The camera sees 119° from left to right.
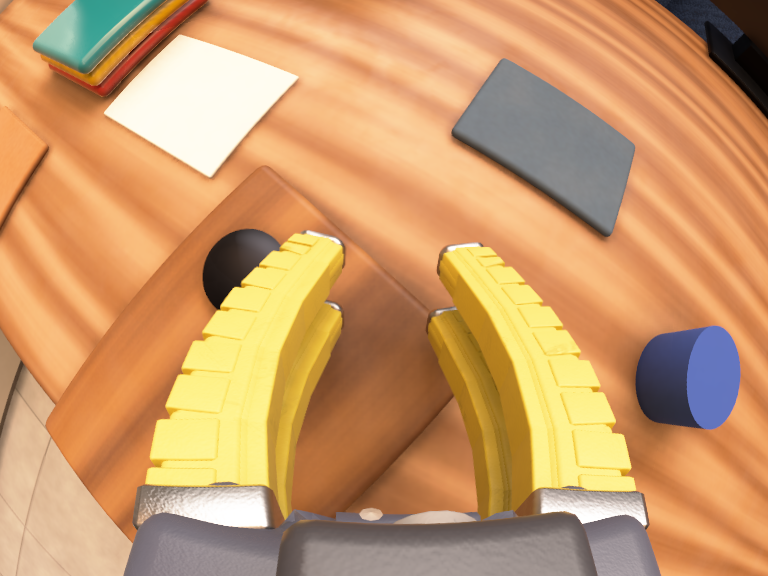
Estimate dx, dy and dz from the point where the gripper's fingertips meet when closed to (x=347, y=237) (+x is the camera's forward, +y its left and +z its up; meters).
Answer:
(0.037, 0.020, 0.027)

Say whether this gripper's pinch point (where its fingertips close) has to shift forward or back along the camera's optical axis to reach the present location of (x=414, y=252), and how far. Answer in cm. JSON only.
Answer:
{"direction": "forward", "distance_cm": 4.8}

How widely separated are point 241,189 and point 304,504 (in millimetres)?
165

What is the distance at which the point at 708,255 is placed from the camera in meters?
0.211

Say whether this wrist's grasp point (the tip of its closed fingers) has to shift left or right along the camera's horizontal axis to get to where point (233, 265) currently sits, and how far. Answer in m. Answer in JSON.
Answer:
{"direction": "left", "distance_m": 0.072}

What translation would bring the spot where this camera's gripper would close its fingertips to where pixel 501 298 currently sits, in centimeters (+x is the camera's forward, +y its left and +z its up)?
(-3.8, -3.4, -0.1)

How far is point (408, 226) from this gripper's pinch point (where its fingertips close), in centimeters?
6.3

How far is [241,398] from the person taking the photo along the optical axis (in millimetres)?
70

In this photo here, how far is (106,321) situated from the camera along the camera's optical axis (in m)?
0.176

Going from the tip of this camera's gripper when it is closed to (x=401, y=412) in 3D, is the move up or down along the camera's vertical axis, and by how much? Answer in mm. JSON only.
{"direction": "down", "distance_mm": 57}

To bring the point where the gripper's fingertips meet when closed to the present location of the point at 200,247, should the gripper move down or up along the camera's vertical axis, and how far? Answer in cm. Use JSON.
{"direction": "up", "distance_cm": 2.3}

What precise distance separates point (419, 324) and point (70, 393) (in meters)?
0.206

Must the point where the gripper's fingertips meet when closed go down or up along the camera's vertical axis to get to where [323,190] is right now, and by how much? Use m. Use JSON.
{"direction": "up", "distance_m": 0.056}

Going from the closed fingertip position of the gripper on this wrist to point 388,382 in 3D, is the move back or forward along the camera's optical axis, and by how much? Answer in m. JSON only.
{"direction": "forward", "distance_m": 0.022}

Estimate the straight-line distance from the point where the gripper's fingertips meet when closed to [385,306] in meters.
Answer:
0.030

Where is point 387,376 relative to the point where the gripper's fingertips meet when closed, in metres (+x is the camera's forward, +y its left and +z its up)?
(0.023, 0.000, -0.040)

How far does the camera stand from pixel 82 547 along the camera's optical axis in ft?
2.365

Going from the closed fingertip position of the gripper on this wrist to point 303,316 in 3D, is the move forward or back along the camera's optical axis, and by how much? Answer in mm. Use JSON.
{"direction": "back", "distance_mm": 42}

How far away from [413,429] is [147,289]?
155 mm

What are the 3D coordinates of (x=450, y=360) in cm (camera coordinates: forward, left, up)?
(13.3, -2.5, -2.7)
